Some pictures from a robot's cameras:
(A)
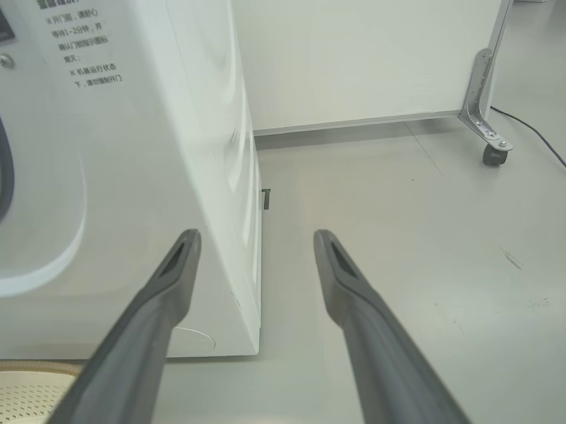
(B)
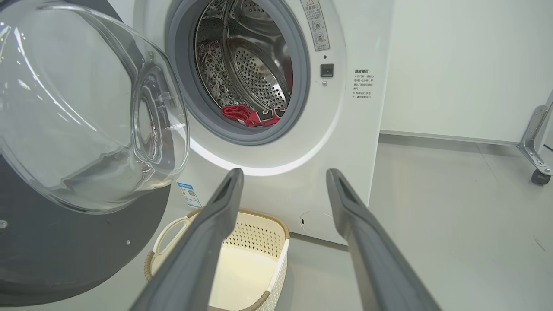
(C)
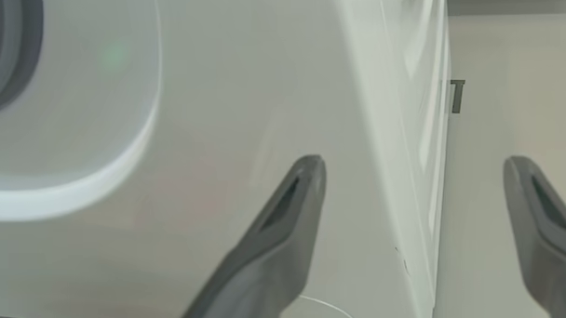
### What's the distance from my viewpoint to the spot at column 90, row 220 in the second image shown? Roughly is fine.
It's roughly 25 centimetres from the lens.

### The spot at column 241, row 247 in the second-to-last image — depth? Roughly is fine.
Looks like 58 centimetres.

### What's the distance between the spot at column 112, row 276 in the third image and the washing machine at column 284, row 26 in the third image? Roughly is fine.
My estimate is 29 centimetres.

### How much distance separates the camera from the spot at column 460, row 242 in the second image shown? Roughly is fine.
Close to 54 centimetres.

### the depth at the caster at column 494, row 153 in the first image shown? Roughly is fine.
Roughly 73 centimetres from the viewpoint.

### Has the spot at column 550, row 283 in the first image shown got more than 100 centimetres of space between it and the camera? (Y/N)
N

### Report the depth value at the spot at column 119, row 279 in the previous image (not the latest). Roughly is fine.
It's 55 centimetres away.

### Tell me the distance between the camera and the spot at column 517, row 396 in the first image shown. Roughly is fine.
Somewhere near 39 centimetres.

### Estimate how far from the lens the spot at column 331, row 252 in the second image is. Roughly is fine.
Looks like 55 centimetres.

